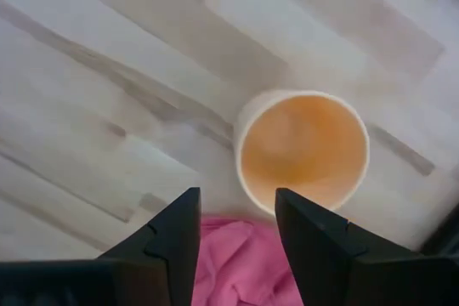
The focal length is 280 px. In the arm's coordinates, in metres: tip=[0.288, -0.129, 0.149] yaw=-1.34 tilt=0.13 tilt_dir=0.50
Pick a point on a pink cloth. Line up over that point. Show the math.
Pink cloth: at (243, 273)
Spot straight below the gripper: (239, 156)
Offset right in the picture ~ 0.010 m
Offset up in the picture ~ -0.138 m
Picture right, in the arm's axes = (cos(yaw), sin(yaw)) = (cos(-1.34), sin(-1.34)) = (0.229, -0.973)
Picture up, in the arm's axes = (-sin(yaw), cos(yaw)) = (0.973, 0.229)
Move = offset right * picture right + offset up * picture up = 0.010 * (0.229, -0.973) + (-0.138) * (0.973, 0.229) = (-0.132, -0.041) m
New position = tip + move = (0.288, -0.129) + (-0.132, -0.041) = (0.156, -0.170) m
Distance to move = sqrt((-0.132)**2 + (-0.041)**2) = 0.138 m
Already lined up (within 0.02 m)? 0.138 >= 0.02, so no
